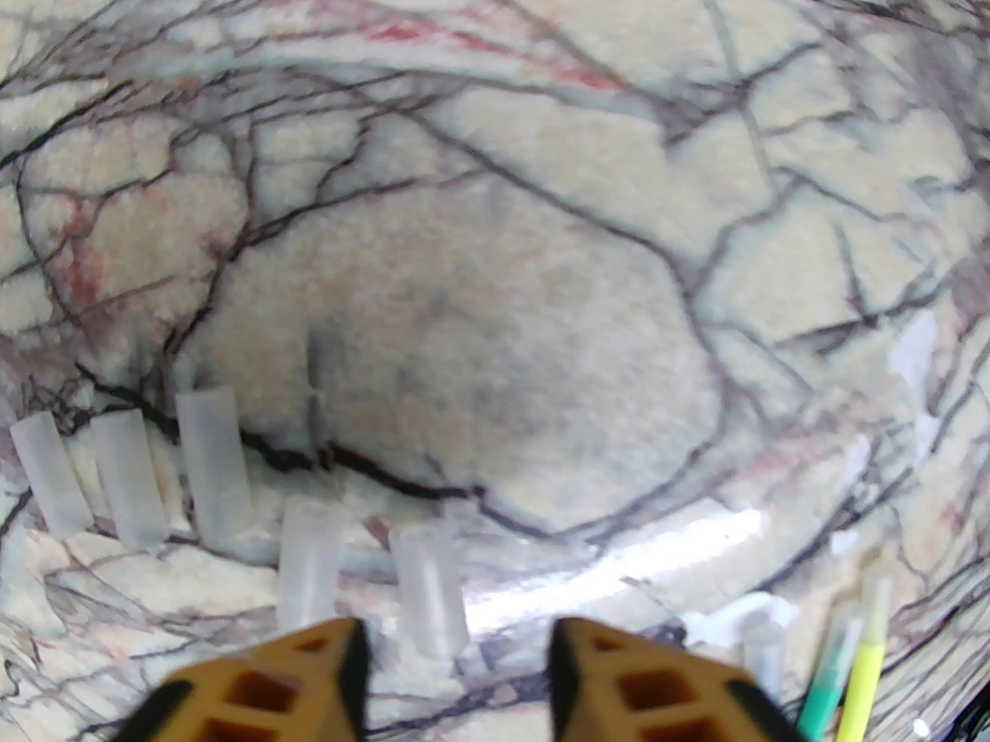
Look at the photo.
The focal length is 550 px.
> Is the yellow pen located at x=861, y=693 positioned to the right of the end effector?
Yep
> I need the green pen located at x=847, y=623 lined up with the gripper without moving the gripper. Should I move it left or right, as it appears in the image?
left
